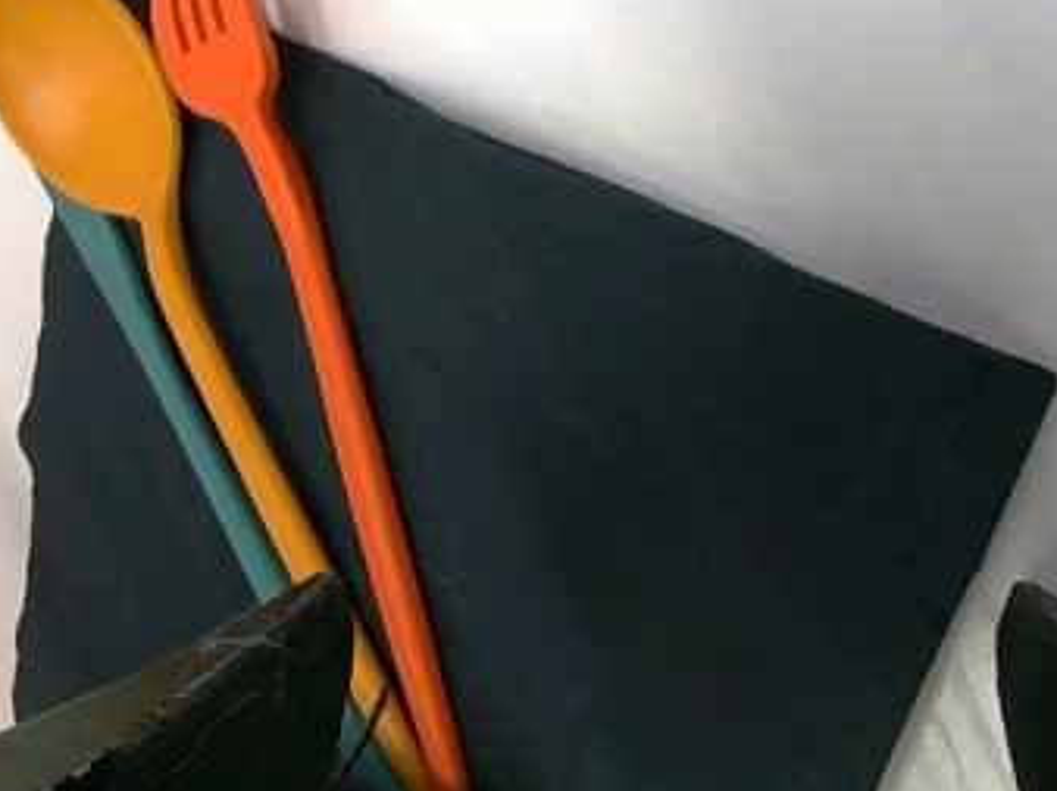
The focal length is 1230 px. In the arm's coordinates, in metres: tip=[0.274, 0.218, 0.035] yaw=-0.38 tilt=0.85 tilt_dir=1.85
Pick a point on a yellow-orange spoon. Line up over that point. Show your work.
Yellow-orange spoon: at (76, 82)
Spot straight below the gripper: (769, 571)
Offset right in the image ≈ -0.126 m
Offset up in the image ≈ 0.066 m
Image right, in the arm's axes = (cos(yaw), sin(yaw)) = (cos(-0.38), sin(-0.38)) = (0.929, -0.371)
Image up, in the arm's axes = (-sin(yaw), cos(yaw)) = (0.371, 0.929)
Move = offset right × image right + offset up × image up = -0.126 × (0.929, -0.371) + 0.066 × (0.371, 0.929) = (-0.093, 0.108) m
Goal = tip + move = (0.274, 0.218) + (-0.093, 0.108) = (0.181, 0.326) m
Distance to move = √((-0.093)² + 0.108²) = 0.143 m
Lined up to begin with (within 0.02 m)? 0.143 ≥ 0.02, so no
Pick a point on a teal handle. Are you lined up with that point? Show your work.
Teal handle: at (104, 245)
Spot straight below the gripper: (769, 571)
Offset right in the image ≈ -0.138 m
Offset up in the image ≈ 0.039 m
Image right, in the arm's axes = (cos(yaw), sin(yaw)) = (cos(-0.38), sin(-0.38)) = (0.929, -0.371)
Image up, in the arm's axes = (-sin(yaw), cos(yaw)) = (0.371, 0.929)
Move = offset right × image right + offset up × image up = -0.138 × (0.929, -0.371) + 0.039 × (0.371, 0.929) = (-0.114, 0.087) m
Goal = tip + move = (0.274, 0.218) + (-0.114, 0.087) = (0.160, 0.305) m
Distance to move = √((-0.114)² + 0.087²) = 0.143 m
Lined up (within 0.02 m)? 0.143 ≥ 0.02, so no
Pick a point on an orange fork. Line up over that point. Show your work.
Orange fork: at (214, 42)
Spot straight below the gripper: (769, 571)
Offset right in the image ≈ -0.089 m
Offset up in the image ≈ 0.071 m
Image right, in the arm's axes = (cos(yaw), sin(yaw)) = (cos(-0.38), sin(-0.38)) = (0.929, -0.371)
Image up, in the arm's axes = (-sin(yaw), cos(yaw)) = (0.371, 0.929)
Move = offset right × image right + offset up × image up = -0.089 × (0.929, -0.371) + 0.071 × (0.371, 0.929) = (-0.056, 0.099) m
Goal = tip + move = (0.274, 0.218) + (-0.056, 0.099) = (0.218, 0.317) m
Distance to move = √((-0.056)² + 0.099²) = 0.114 m
Lined up to begin with (within 0.02 m)? 0.114 ≥ 0.02, so no
